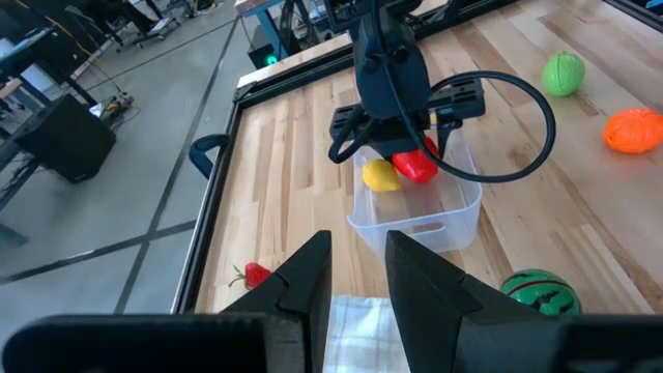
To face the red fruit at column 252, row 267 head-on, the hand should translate 12.4 cm to the left and 20.4 cm down.
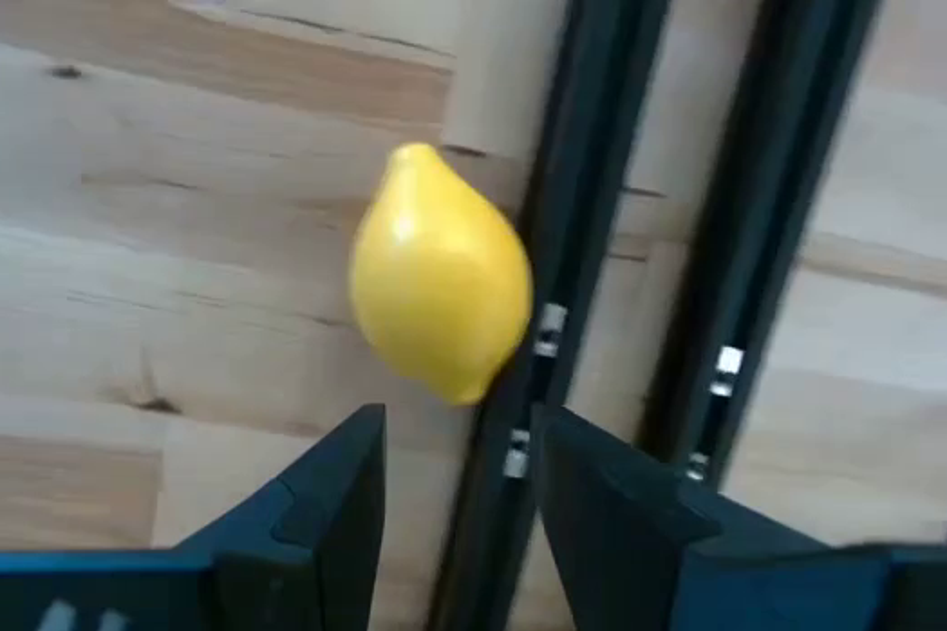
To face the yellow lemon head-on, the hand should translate 0.2 cm to the left and 2.0 cm up.
